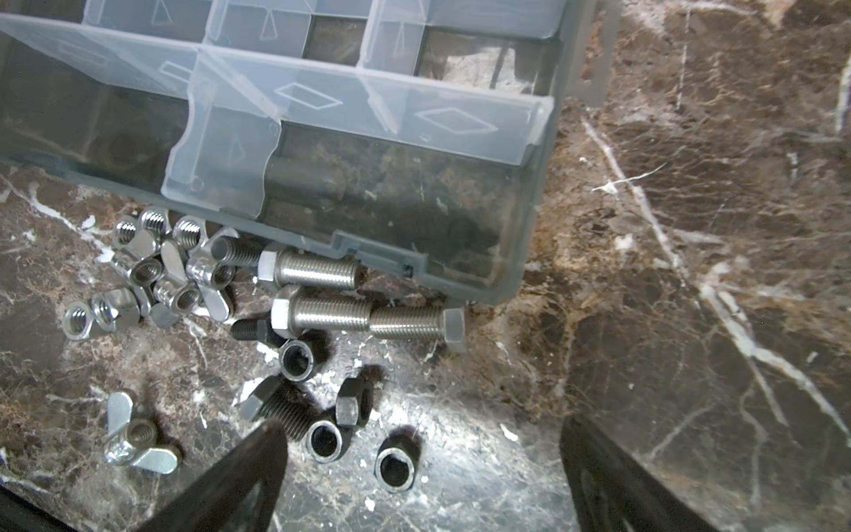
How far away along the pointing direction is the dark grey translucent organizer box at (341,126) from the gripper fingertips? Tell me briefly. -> About 4.8 inches, forward only.
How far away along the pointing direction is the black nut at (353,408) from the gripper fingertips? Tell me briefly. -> About 1.5 inches, forward only.
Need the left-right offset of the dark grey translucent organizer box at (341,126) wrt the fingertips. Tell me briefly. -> Probably 1.8 inches left.
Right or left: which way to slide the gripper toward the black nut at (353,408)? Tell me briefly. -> Going by the photo, left.
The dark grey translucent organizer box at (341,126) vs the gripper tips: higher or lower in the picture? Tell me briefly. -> In the picture, the dark grey translucent organizer box at (341,126) appears higher than the gripper tips.
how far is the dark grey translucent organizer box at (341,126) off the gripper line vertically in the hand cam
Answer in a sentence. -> Moving 3.0 inches up aligns it.
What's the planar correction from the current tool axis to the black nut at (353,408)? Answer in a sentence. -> The gripper should go 1.3 inches left and 1.4 inches down.
